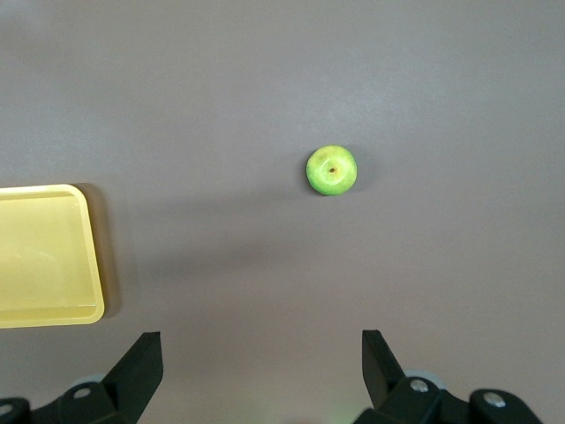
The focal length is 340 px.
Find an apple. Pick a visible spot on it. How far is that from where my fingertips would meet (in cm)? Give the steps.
Where the fingertips would meet: at (262, 337), depth: about 16.4 cm
Apple: at (330, 167), depth: about 53.3 cm
Ahead = object depth - fingertip depth = 53.3 - 16.4 = 36.9 cm
Right of the fingertips: about 8.2 cm
Down from the fingertips: about -13.1 cm
Distance = sqrt(ahead^2 + right^2 + down^2) = sqrt(36.9^2 + 8.2^2 + (-13.1)^2) = 40.0 cm
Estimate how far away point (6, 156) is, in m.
0.609
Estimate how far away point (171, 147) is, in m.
0.597
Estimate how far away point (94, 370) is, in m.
0.686
